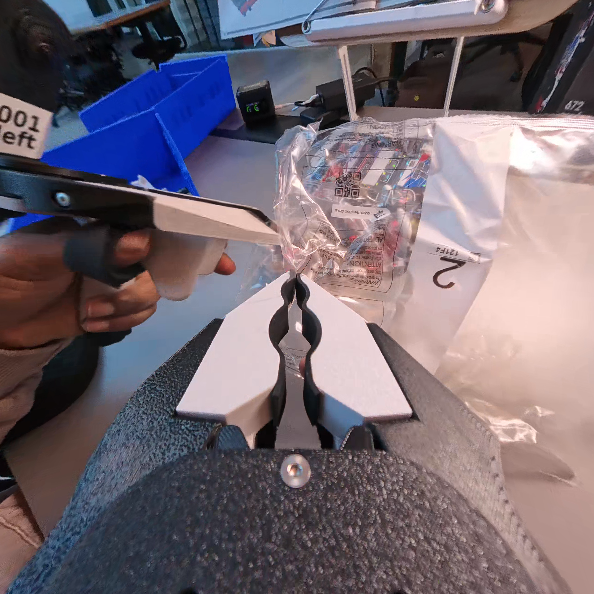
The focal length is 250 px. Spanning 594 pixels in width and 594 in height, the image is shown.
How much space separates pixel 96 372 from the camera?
27.9 cm

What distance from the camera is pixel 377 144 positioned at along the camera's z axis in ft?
0.514

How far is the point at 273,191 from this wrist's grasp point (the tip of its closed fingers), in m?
0.306

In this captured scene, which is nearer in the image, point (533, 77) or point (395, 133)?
point (395, 133)

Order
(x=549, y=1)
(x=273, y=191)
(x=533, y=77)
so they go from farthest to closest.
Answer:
(x=533, y=77) → (x=273, y=191) → (x=549, y=1)

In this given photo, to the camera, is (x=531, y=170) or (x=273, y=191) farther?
(x=273, y=191)

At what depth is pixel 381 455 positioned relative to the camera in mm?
52

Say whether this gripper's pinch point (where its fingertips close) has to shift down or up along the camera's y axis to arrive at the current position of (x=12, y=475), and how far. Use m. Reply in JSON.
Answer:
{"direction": "down", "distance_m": 0.190}

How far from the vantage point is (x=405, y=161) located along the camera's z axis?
5.81 inches

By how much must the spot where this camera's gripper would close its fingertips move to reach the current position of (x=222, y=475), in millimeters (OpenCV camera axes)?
(-15, 49, -104)

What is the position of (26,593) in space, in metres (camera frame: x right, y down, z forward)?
(-0.042, 0.046, 0.039)

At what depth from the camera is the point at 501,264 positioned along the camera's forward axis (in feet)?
0.853

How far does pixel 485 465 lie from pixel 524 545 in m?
0.013

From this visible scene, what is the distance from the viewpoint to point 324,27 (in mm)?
291

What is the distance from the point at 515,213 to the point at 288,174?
0.942 feet

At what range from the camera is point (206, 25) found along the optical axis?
4.094m

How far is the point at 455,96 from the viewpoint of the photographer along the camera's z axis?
72.31 inches

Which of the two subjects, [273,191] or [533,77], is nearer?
[273,191]

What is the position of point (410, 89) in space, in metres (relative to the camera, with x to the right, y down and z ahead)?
(0.701, -1.283, 1.541)

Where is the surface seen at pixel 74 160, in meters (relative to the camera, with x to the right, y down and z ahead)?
(-0.385, -0.237, 0.431)

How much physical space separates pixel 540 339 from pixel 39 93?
15.40 inches

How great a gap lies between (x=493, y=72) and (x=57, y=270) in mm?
2938

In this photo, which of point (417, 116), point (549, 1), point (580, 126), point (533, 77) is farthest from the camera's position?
point (533, 77)

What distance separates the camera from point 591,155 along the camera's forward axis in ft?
0.650

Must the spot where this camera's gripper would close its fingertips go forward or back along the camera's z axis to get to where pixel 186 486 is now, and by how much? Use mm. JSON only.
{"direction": "back", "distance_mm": 105}

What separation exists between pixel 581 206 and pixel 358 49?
3.784 metres

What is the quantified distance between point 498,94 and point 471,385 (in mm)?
2504
